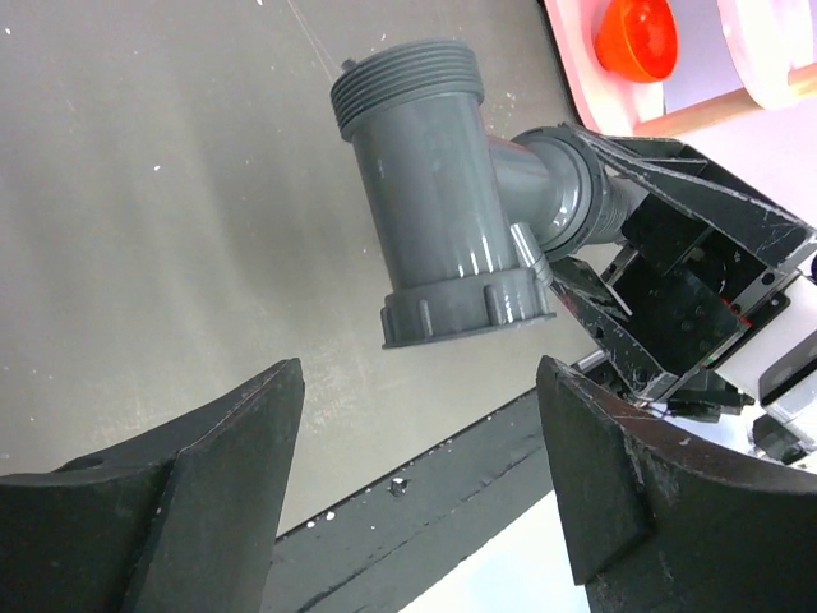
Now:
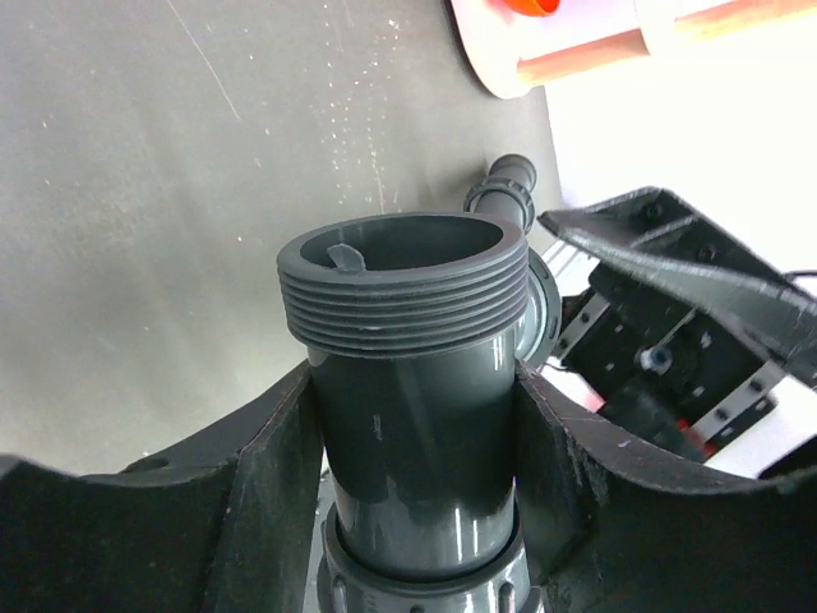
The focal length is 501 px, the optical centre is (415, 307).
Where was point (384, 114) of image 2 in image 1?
hidden
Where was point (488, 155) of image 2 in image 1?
hidden
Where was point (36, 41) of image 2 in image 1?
[251, 112]
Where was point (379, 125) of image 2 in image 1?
hidden
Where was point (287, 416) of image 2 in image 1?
on the gripper
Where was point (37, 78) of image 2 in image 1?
[248, 133]
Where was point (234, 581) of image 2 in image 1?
on the gripper
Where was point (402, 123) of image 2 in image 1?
hidden
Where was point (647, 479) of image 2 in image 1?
on the gripper
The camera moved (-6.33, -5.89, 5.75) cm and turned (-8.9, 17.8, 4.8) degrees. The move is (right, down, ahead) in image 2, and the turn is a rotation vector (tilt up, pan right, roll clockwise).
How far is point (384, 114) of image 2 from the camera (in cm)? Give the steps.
In image 1: hidden, so can't triangulate
Estimated depth ≈ 44.0 cm
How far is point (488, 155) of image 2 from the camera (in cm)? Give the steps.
In image 1: hidden, so can't triangulate
Estimated depth ≈ 58.6 cm
